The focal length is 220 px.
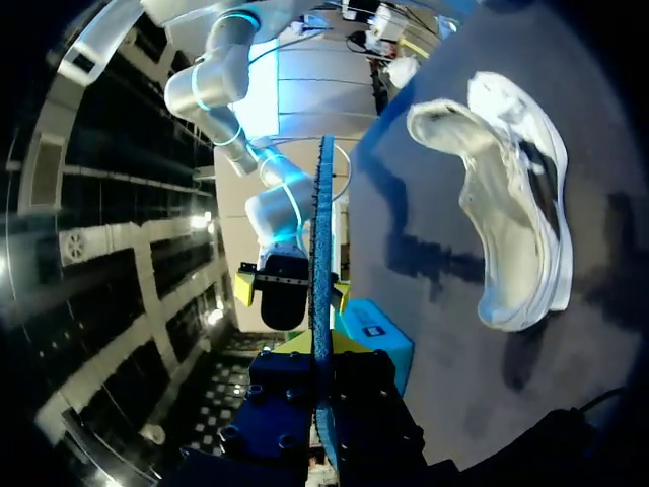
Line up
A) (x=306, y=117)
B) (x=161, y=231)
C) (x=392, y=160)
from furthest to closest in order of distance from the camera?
(x=161, y=231), (x=306, y=117), (x=392, y=160)

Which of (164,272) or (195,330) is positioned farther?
(195,330)

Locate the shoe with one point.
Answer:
(512, 217)

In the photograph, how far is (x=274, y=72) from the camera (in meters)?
1.304

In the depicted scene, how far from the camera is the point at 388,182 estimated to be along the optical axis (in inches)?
23.04

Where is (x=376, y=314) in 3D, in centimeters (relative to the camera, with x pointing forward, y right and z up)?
(66.0, 17.6, -21.3)

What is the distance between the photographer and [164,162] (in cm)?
379.8

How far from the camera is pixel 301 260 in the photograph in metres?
0.310

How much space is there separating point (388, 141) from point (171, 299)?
5.590m

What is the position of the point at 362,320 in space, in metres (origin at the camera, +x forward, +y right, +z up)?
(0.621, 0.122, -0.218)

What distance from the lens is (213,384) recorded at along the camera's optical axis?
191.14 inches

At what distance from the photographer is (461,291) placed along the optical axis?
12.00 inches

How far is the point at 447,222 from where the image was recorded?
0.342 meters

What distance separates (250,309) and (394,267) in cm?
242.3

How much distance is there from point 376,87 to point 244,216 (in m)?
2.177

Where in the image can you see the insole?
(322,245)

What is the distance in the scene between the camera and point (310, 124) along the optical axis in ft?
6.426

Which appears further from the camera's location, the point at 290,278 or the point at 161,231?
the point at 161,231

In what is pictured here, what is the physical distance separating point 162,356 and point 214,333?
2.505 metres
